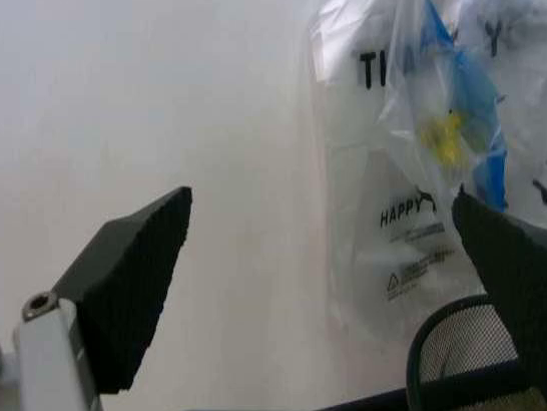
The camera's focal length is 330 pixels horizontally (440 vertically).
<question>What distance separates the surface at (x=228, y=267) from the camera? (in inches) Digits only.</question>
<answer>16.9</answer>
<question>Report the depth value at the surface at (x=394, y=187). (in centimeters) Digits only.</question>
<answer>39.8</answer>
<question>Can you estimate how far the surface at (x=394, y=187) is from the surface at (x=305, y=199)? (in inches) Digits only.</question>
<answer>4.4</answer>
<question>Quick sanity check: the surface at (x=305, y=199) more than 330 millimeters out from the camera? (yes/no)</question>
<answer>Yes</answer>
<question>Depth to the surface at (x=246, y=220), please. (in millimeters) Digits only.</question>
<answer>418</answer>
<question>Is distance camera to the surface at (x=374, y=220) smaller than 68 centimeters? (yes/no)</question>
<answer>Yes</answer>
